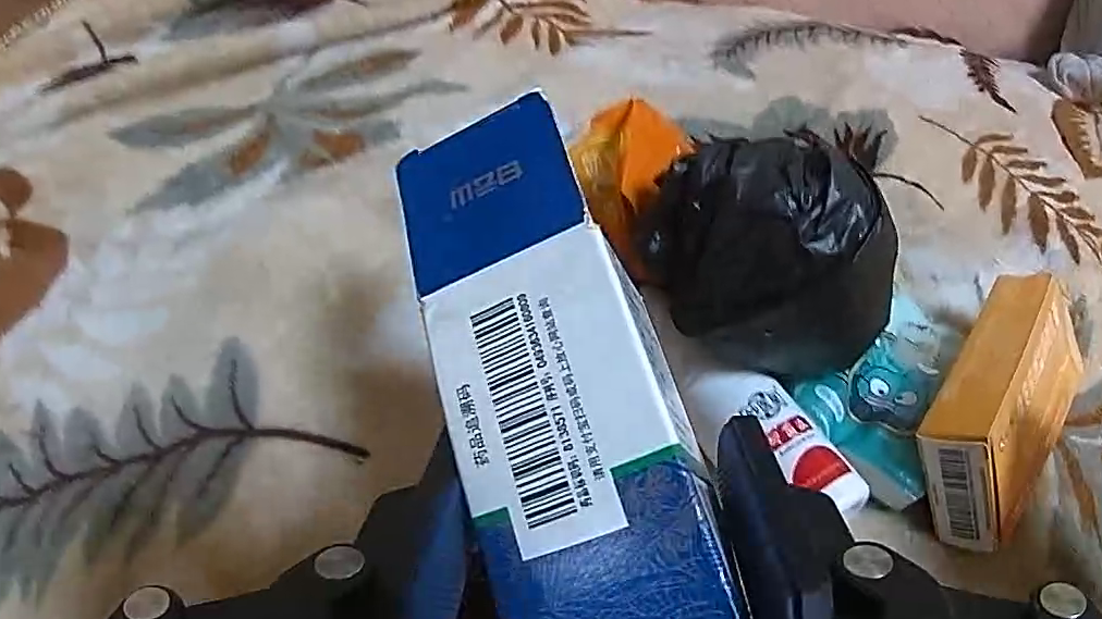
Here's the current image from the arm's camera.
For the black bag, the width is 7 centimetres.
In the comparison between the blue-and-white box and the black bag, the closer to the camera is the blue-and-white box.
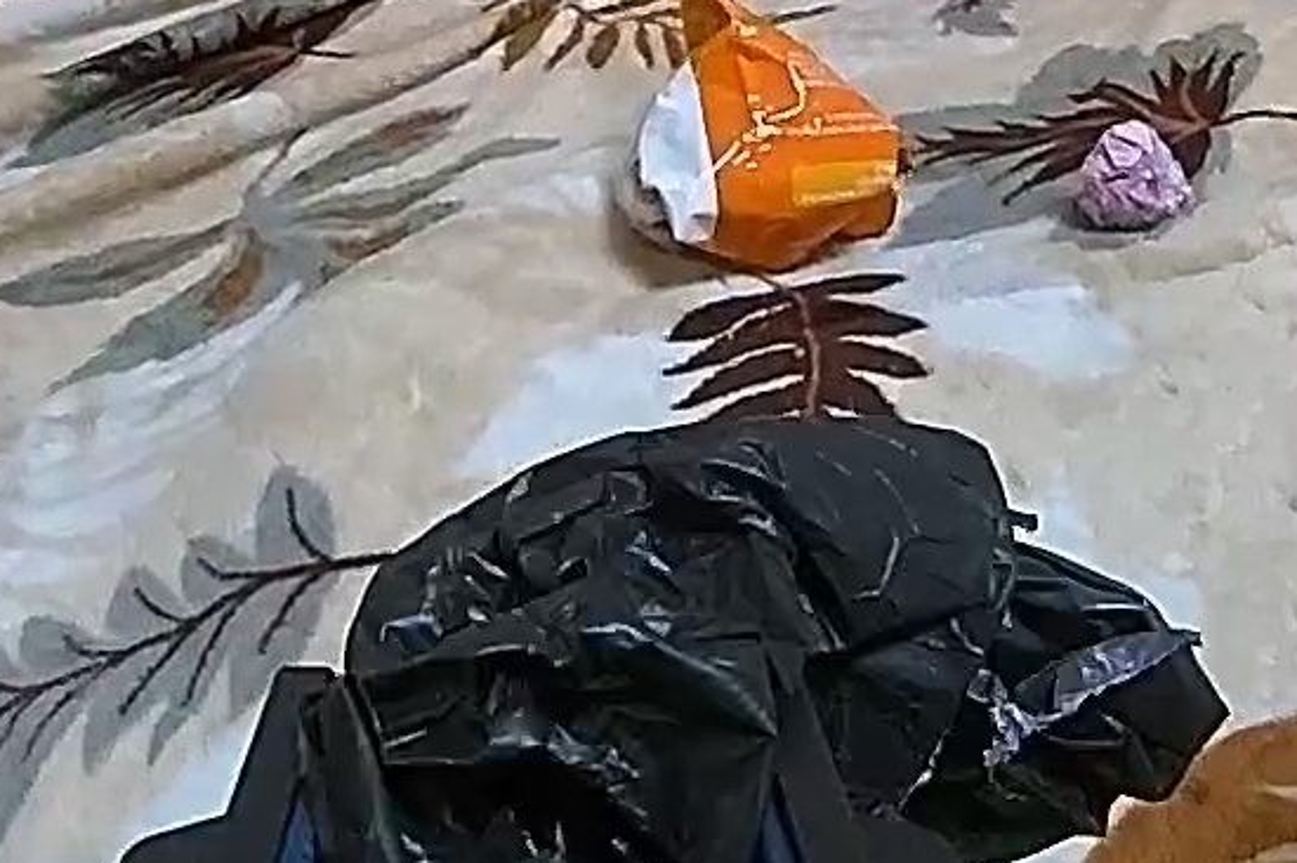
For the orange wrapper, the width is 6 centimetres.
